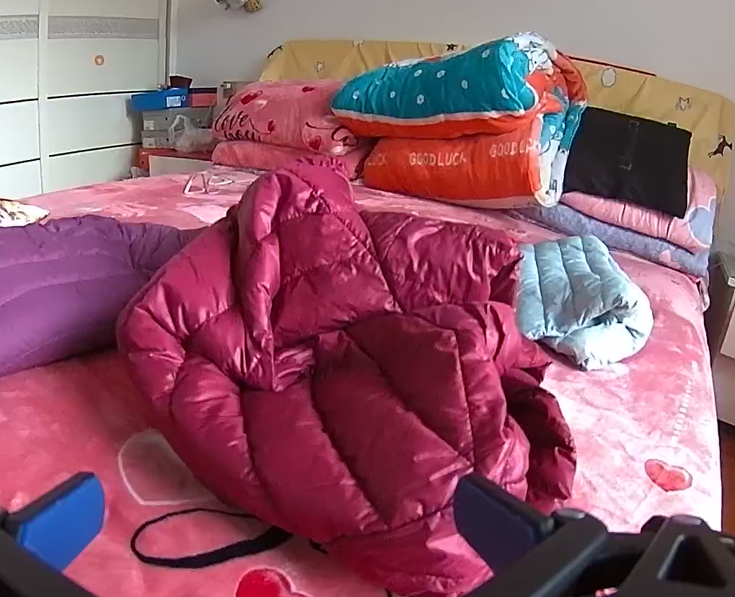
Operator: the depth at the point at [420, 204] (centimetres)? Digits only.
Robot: 141.0
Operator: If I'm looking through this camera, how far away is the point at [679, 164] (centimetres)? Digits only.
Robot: 122.2
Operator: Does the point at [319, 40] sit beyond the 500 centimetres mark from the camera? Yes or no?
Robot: no
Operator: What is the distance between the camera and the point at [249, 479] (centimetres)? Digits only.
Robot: 29.1
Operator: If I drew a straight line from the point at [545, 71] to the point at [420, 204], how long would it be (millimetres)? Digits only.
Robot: 500
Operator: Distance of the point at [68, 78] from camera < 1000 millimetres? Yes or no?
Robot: no
